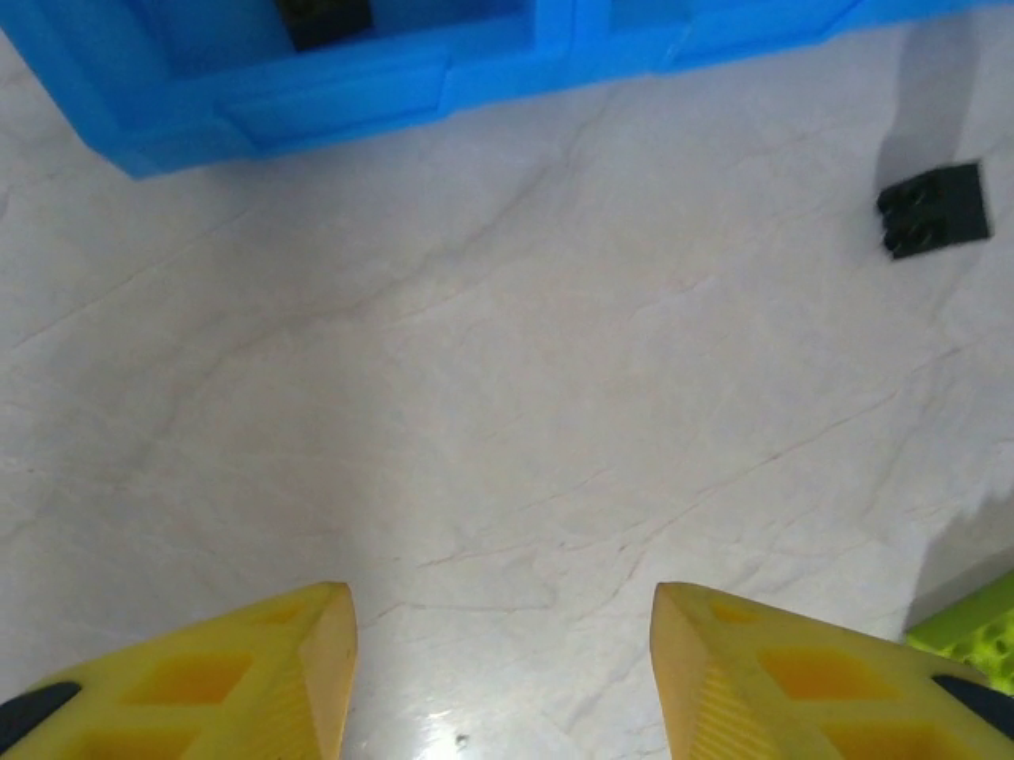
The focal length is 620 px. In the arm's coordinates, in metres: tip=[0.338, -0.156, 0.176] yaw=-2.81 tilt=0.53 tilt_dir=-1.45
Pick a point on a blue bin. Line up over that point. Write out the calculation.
Blue bin: at (170, 86)
Spot straight below the gripper: (450, 496)
Error right in the picture: about -0.087 m
Error up in the picture: about 0.131 m
Picture right, in the arm's axes = (cos(yaw), sin(yaw)) = (cos(-2.81), sin(-2.81)) = (-0.946, -0.326)
Picture up, in the arm's axes = (-sin(yaw), cos(yaw)) = (0.326, -0.946)
Move = error right * picture right + error up * picture up = -0.087 * (-0.946, -0.326) + 0.131 * (0.326, -0.946) = (0.125, -0.096) m
New position = tip + move = (0.338, -0.156) + (0.125, -0.096) = (0.463, -0.252) m
Length of the move = sqrt(0.125^2 + (-0.096)^2) = 0.158 m
Lined up before moving (within 0.02 m)? 0.158 >= 0.02, so no
